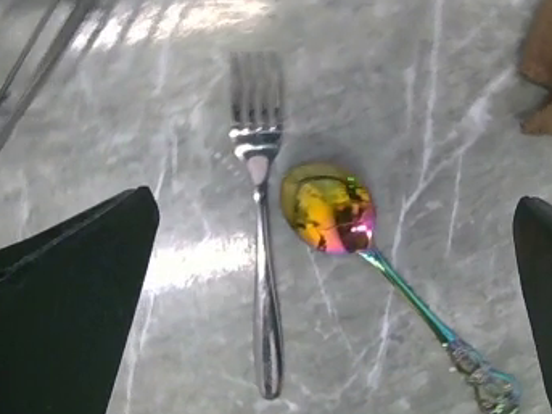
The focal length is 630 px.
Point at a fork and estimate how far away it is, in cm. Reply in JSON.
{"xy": [256, 73], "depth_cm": 32.8}
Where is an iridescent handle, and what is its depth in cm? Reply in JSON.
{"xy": [496, 390], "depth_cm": 36.8}
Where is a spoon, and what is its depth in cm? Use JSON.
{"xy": [324, 202], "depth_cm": 30.4}
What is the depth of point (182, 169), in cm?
32.9
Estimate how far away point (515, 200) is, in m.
0.356
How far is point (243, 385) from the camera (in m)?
0.348
